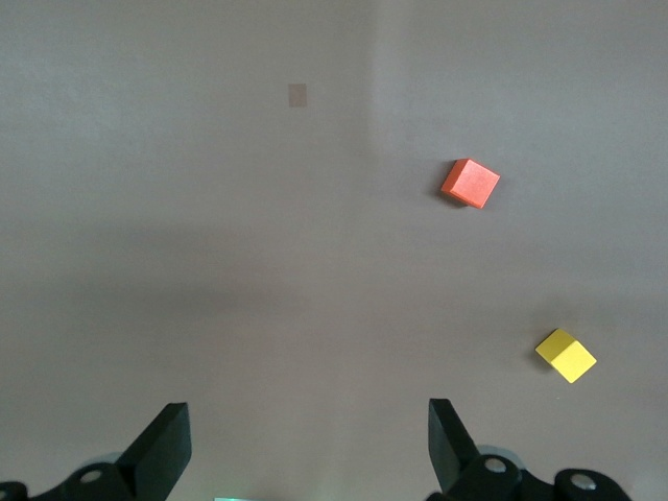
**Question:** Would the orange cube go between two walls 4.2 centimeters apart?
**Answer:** no

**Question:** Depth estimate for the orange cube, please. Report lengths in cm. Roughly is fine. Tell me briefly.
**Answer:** 52 centimeters.

